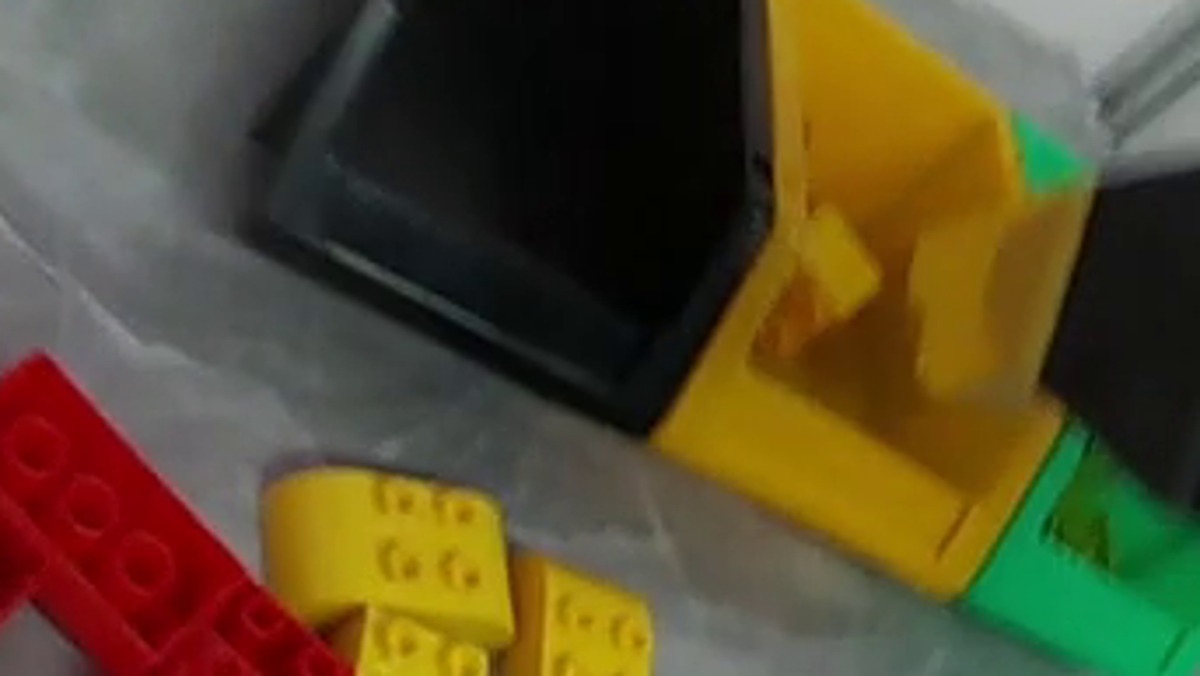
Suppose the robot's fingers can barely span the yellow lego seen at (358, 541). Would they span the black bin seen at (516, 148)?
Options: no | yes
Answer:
no
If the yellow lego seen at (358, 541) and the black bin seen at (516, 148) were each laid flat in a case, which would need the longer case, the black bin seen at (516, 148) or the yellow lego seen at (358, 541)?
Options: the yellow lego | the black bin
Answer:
the black bin
